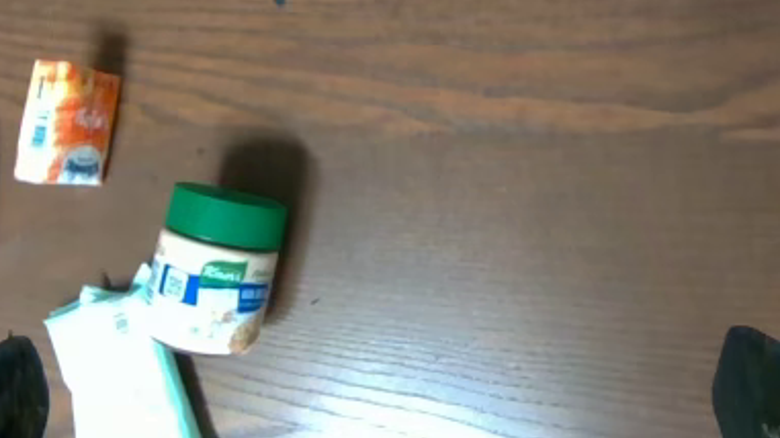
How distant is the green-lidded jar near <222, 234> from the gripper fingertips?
approximately 26.6 centimetres

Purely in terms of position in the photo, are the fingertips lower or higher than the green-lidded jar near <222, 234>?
lower

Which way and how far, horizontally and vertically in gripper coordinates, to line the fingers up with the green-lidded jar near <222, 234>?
7.8 centimetres left, then 11.5 centimetres down

